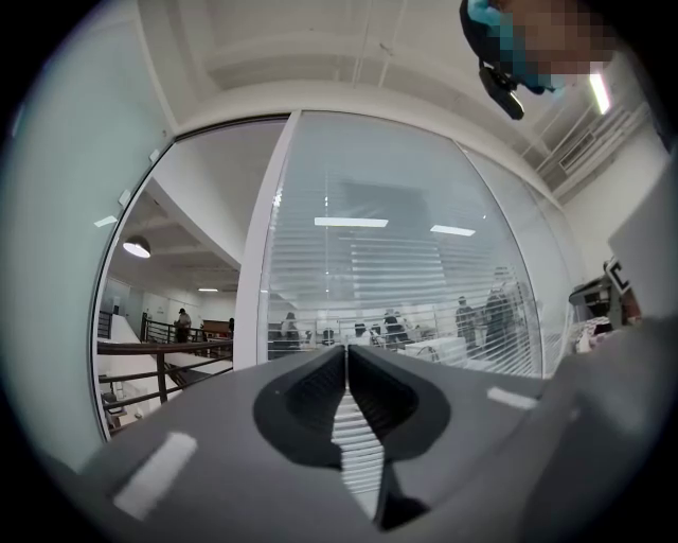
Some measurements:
Tell me how far into the scene point (457, 358) sits, measured from the camera. [cm] Answer in JSON.
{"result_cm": 36.0}
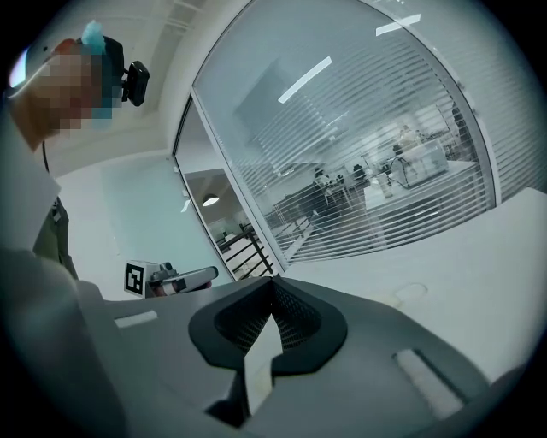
Tell me how far into the scene point (194, 146) sits, measured from the camera. [cm] Answer in JSON.
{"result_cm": 160.1}
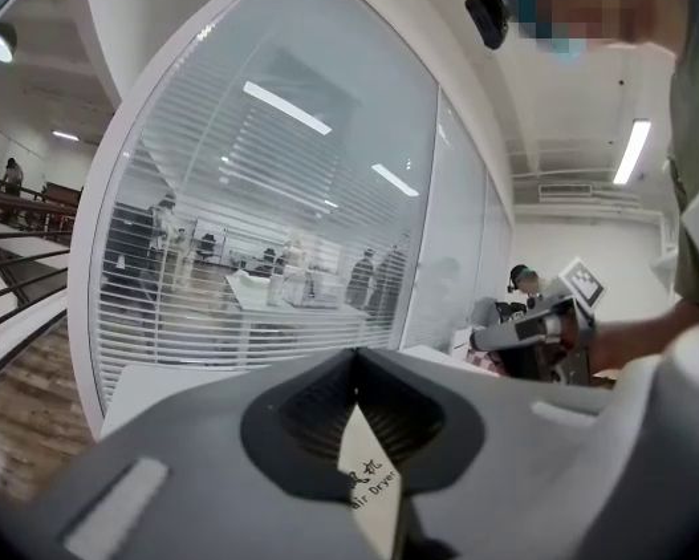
Tell me how far into the scene point (231, 171) sits, measured from the camera. [cm] Answer in JSON.
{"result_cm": 39.5}
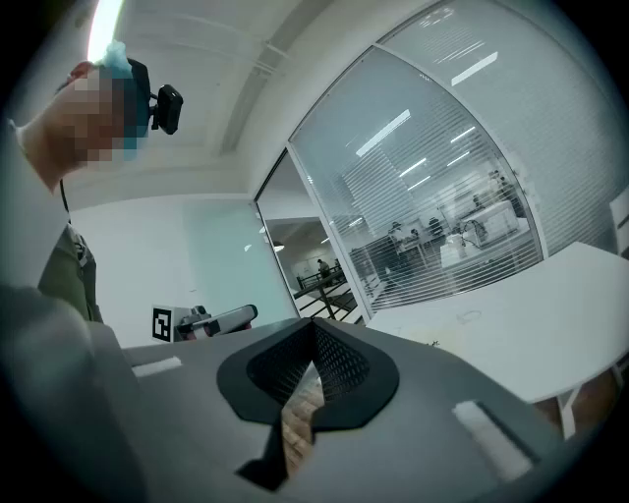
Tell me how far into the scene point (270, 165) sits, measured from the camera. [cm] Answer in JSON.
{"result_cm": 143.2}
